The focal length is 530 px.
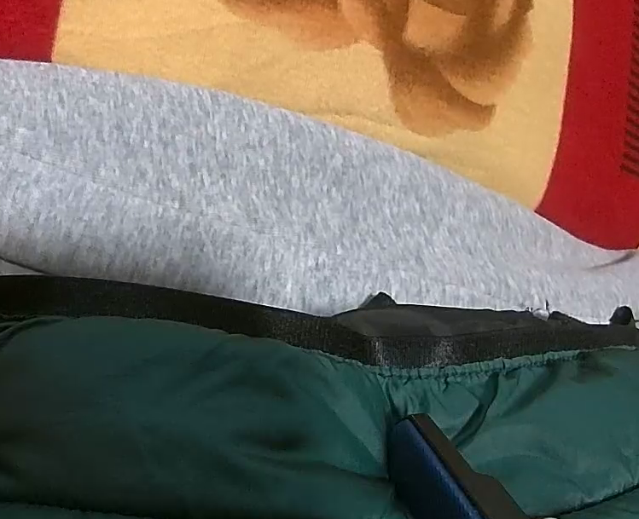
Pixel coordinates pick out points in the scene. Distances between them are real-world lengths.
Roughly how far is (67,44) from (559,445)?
0.749ft

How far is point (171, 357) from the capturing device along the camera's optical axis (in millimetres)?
109

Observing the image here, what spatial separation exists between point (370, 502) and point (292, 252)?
98mm

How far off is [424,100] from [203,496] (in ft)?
0.675

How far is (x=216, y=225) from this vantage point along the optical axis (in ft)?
0.567

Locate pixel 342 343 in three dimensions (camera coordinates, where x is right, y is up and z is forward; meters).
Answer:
(0.006, -0.021, 0.131)

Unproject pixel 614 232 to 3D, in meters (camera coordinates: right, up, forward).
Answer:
(0.213, 0.020, 0.332)

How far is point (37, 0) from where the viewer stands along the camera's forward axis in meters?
0.169

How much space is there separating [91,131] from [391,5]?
0.149 metres

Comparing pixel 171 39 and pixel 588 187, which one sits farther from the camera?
pixel 588 187

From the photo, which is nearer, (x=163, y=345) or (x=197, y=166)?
(x=163, y=345)

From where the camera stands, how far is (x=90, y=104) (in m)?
0.161

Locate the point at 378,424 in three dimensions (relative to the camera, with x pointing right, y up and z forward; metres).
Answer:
(0.016, -0.040, 0.125)

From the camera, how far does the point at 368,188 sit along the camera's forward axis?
0.218 meters

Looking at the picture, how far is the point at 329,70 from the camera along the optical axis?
22.3 cm

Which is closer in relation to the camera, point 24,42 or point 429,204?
point 24,42

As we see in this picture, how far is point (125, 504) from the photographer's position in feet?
0.300

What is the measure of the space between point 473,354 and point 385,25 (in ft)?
0.502

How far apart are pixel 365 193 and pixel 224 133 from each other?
63 millimetres

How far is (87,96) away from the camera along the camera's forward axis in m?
0.162

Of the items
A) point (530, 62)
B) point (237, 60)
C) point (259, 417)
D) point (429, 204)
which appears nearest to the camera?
point (259, 417)

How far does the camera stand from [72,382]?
9.9 centimetres

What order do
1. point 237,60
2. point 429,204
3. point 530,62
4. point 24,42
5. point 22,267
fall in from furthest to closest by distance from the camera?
point 530,62 → point 429,204 → point 237,60 → point 24,42 → point 22,267
